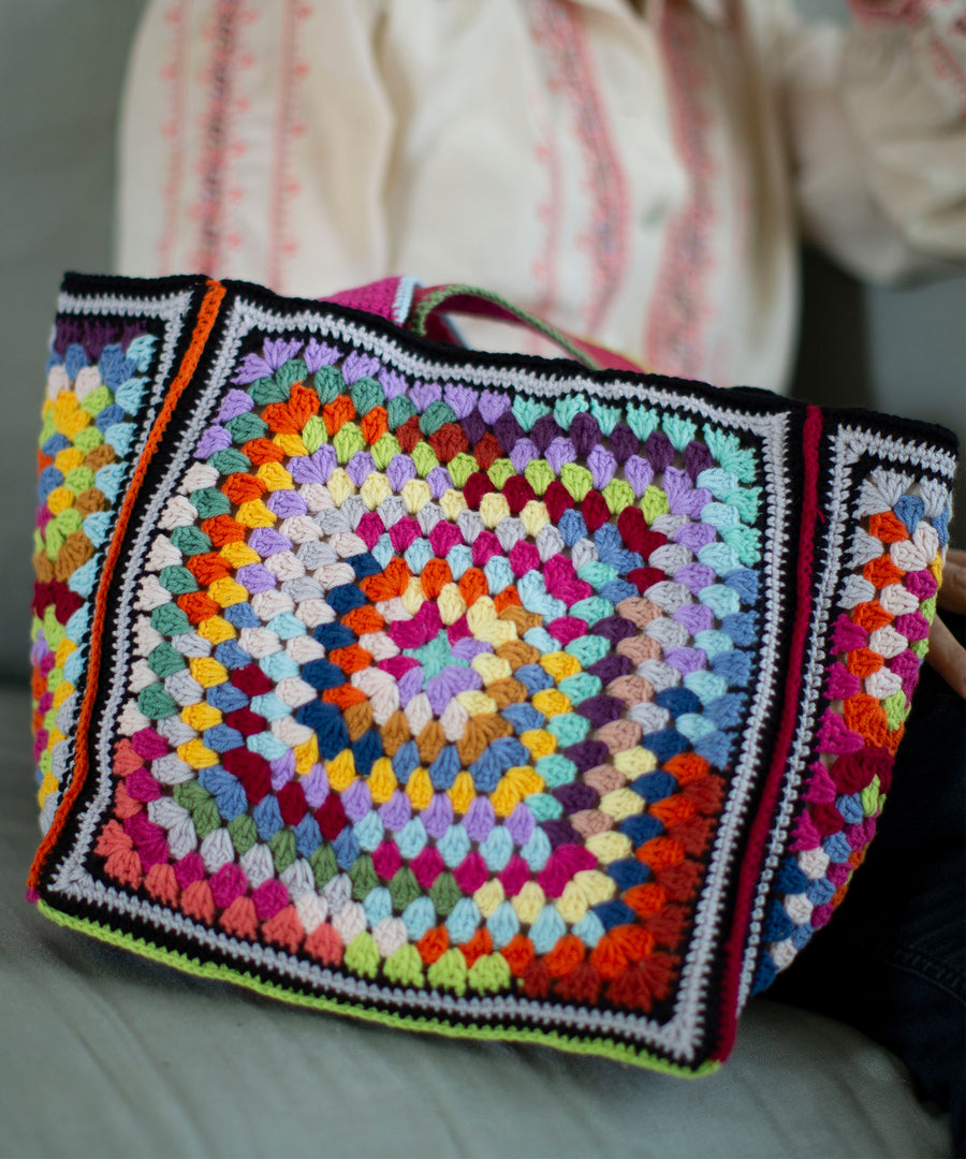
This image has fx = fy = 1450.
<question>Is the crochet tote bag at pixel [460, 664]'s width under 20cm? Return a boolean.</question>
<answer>False</answer>
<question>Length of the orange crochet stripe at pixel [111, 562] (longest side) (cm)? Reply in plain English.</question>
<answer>Along its longest axis, the orange crochet stripe at pixel [111, 562] measures 29.3cm.</answer>
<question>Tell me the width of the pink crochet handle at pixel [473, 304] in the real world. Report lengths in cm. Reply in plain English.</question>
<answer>To fit around the pink crochet handle at pixel [473, 304], the fingers should spread 3.0cm.</answer>
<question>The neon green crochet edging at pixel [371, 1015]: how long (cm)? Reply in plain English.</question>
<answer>The actual length of the neon green crochet edging at pixel [371, 1015] is close to 31.5cm.</answer>
